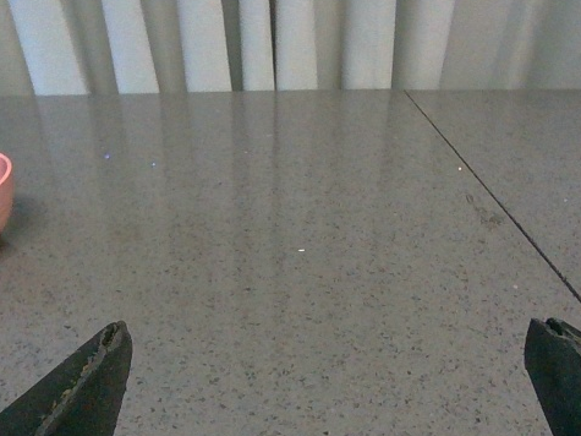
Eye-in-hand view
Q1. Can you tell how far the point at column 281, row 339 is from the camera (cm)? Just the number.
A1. 27.3

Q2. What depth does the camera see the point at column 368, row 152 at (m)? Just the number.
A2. 0.515

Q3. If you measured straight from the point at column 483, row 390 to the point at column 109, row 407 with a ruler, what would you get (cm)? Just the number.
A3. 20.9

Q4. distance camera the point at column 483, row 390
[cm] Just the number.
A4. 24.4

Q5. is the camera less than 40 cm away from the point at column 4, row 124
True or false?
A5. False.

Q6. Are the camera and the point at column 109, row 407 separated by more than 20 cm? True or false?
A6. False.

